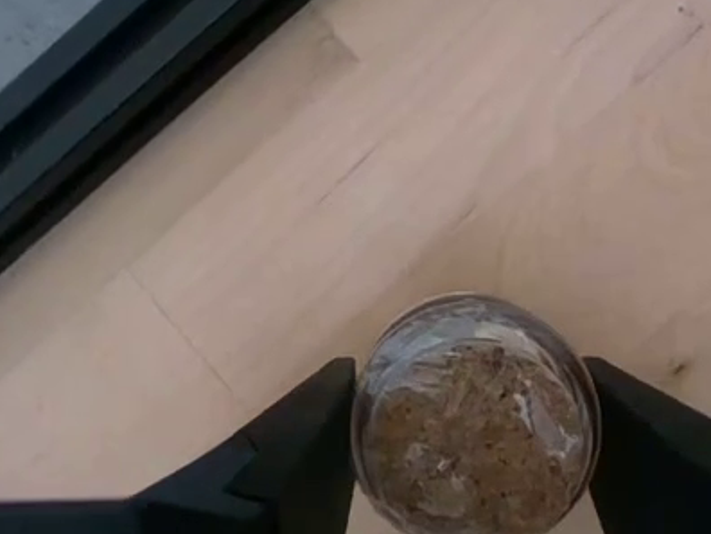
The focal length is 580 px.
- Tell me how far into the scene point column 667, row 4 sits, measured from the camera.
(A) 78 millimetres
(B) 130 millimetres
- (B) 130 millimetres
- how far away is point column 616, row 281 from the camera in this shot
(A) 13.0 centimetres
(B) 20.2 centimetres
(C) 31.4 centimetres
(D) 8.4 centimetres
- (A) 13.0 centimetres
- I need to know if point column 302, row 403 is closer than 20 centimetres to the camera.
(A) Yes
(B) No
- (A) Yes
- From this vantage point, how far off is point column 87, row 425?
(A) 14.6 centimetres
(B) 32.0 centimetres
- (A) 14.6 centimetres
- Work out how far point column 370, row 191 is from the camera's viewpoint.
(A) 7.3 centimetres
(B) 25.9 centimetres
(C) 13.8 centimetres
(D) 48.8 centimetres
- (C) 13.8 centimetres
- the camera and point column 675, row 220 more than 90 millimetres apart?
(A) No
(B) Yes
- (B) Yes
